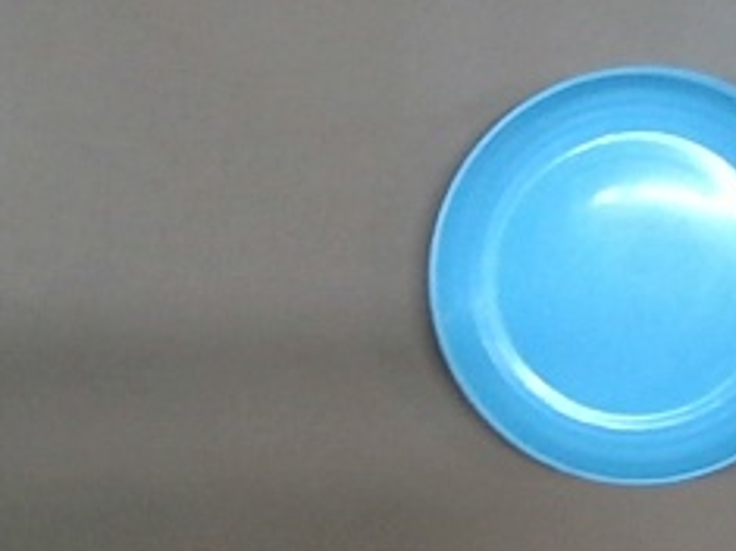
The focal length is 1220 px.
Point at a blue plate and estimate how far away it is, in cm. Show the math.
Pixel: (643, 280)
Endpoints: (640, 70), (640, 483)
Size in pixels = 483 - 70 = 413 px
Actual size ≈ 19.7 cm
Depth = focal length × actual size / size in pixels = 1220 × 19.7 / 413 = 58.2 cm
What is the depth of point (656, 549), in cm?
60.8
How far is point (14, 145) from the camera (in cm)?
60.4
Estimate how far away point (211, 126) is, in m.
0.599
